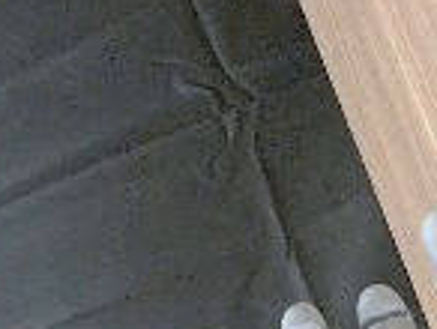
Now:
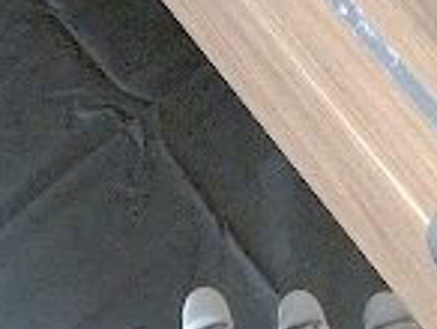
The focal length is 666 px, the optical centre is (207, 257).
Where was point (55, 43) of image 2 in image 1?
[173, 4]
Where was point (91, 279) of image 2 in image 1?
[142, 259]
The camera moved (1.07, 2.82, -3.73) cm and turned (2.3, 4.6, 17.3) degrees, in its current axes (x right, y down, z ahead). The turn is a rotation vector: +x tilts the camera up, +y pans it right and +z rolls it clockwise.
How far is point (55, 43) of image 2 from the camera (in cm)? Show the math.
Same point in image 1: (173, 4)
Lens distortion: small, but non-square pixels can throw off triangulation
Depth by eye: about 61.0 cm
